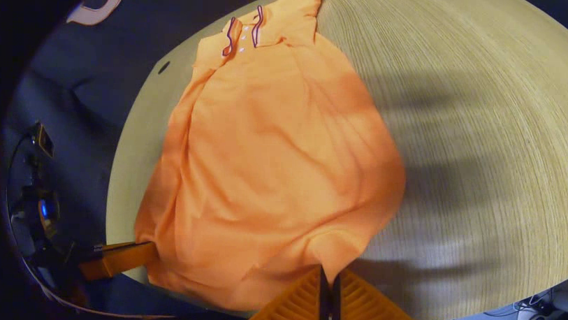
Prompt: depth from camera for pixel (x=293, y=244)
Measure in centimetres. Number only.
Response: 15

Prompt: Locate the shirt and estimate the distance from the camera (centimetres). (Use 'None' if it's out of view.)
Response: (x=270, y=159), 19 centimeters

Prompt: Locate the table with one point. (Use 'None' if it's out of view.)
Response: (x=507, y=131)

